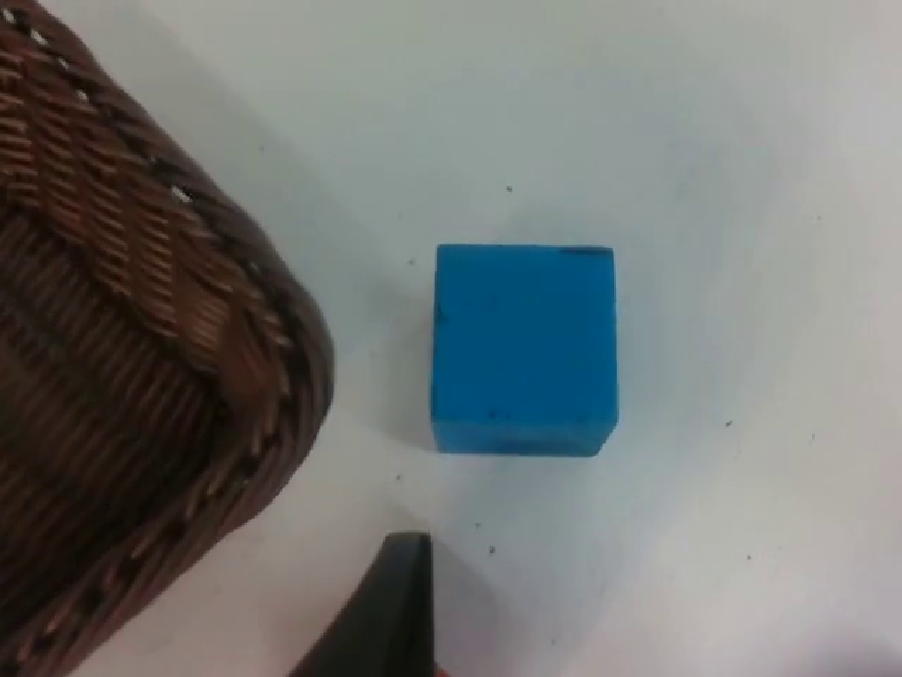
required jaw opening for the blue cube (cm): 4.8
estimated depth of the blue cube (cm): 22.4
